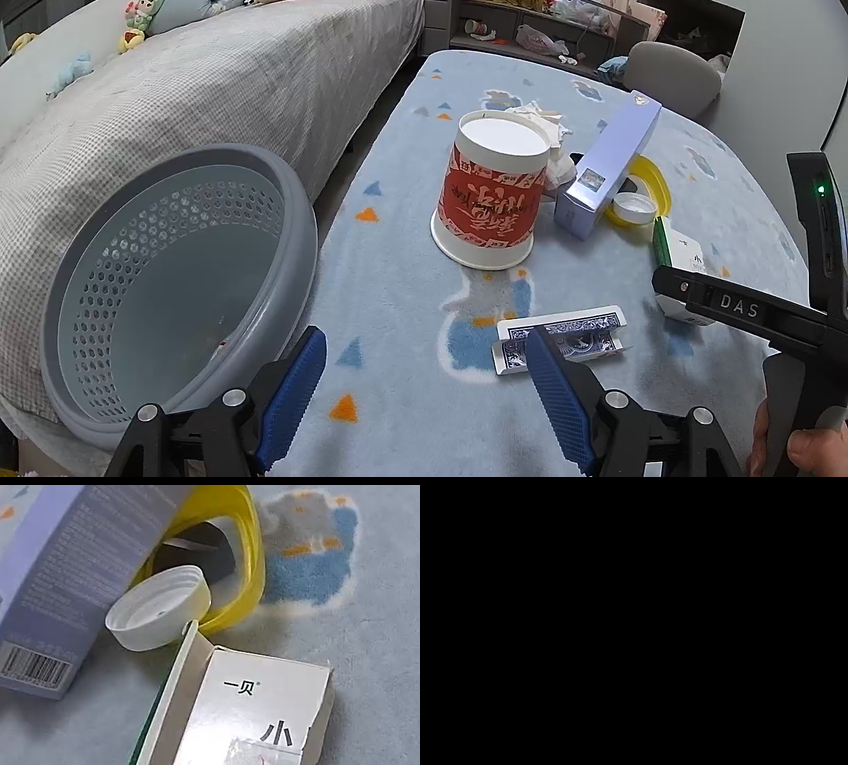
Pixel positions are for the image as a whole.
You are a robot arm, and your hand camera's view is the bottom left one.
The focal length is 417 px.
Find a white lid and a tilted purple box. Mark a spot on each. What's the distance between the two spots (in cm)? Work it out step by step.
White lid: pixel (156, 607), depth ≈ 14.4 cm
Tilted purple box: pixel (110, 519), depth ≈ 13.6 cm
Difference in the image plane ≈ 3.6 cm
Depth difference = 14.4 - 13.6 = 0.8 cm
Total distance = sqrt(difference in the image plane^2 + depth difference^2) = sqrt(3.6^2 + 0.8^2) = 3.7 cm
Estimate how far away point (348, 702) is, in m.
0.14
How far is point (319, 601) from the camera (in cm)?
16.6
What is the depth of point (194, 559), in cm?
17.7
